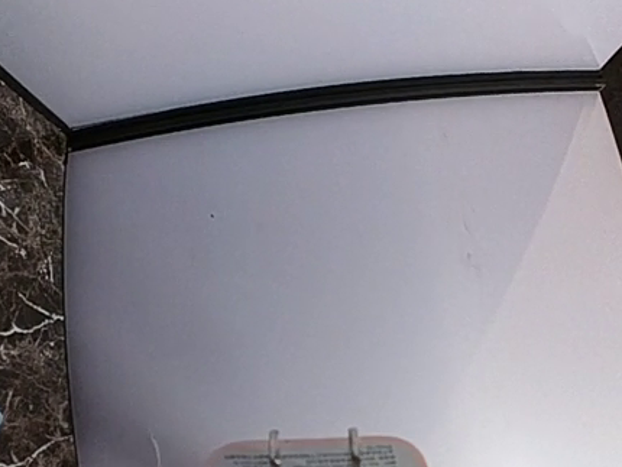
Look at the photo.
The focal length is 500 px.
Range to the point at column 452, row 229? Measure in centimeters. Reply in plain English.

The distance between the lens and the point at column 452, row 229 is 74.4 cm.

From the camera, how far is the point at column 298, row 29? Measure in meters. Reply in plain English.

From the lens, the point at column 298, row 29 is about 0.632 m away.

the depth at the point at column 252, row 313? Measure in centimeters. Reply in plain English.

The point at column 252, row 313 is at a depth of 72.9 cm.

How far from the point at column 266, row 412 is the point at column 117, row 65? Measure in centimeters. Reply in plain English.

The point at column 117, row 65 and the point at column 266, row 412 are 54.5 cm apart.

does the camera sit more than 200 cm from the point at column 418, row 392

Nope

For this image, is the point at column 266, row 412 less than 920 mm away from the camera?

Yep

